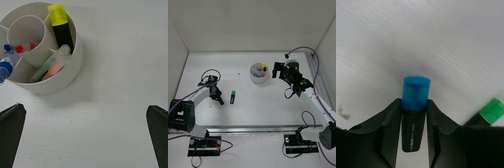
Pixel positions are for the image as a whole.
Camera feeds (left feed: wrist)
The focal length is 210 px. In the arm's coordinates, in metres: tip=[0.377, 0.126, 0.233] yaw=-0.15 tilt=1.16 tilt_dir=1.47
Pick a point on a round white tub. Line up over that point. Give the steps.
Round white tub: at (68, 77)
Going straight down, the gripper lands at: (103, 130)
Gap right in the picture ≈ -0.056 m
Gap up in the picture ≈ 0.087 m
Picture right, in the arm's axes = (cos(yaw), sin(yaw)) = (cos(-0.15), sin(-0.15)) = (0.989, -0.149)
Picture up, in the arm's axes = (-sin(yaw), cos(yaw)) = (0.149, 0.989)
Move = gap right * picture right + gap up * picture up = -0.056 * (0.989, -0.149) + 0.087 * (0.149, 0.989) = (-0.042, 0.094) m
Goal = tip + move = (0.377, 0.126) + (-0.042, 0.094) = (0.335, 0.220) m
Distance to move = sqrt((-0.042)^2 + 0.094^2) = 0.103 m
Lined up before the move (within 0.02 m)? 0.103 >= 0.02, so no
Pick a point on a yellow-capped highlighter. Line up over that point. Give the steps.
Yellow-capped highlighter: at (60, 26)
Going straight down, the gripper lands at: (103, 130)
Gap right in the picture ≈ -0.061 m
Gap up in the picture ≈ 0.163 m
Picture right, in the arm's axes = (cos(yaw), sin(yaw)) = (cos(-0.15), sin(-0.15)) = (0.989, -0.149)
Picture up, in the arm's axes = (-sin(yaw), cos(yaw)) = (0.149, 0.989)
Move = gap right * picture right + gap up * picture up = -0.061 * (0.989, -0.149) + 0.163 * (0.149, 0.989) = (-0.036, 0.170) m
Goal = tip + move = (0.377, 0.126) + (-0.036, 0.170) = (0.341, 0.296) m
Distance to move = sqrt((-0.036)^2 + 0.170^2) = 0.174 m
Lined up before the move (within 0.02 m)? 0.174 >= 0.02, so no
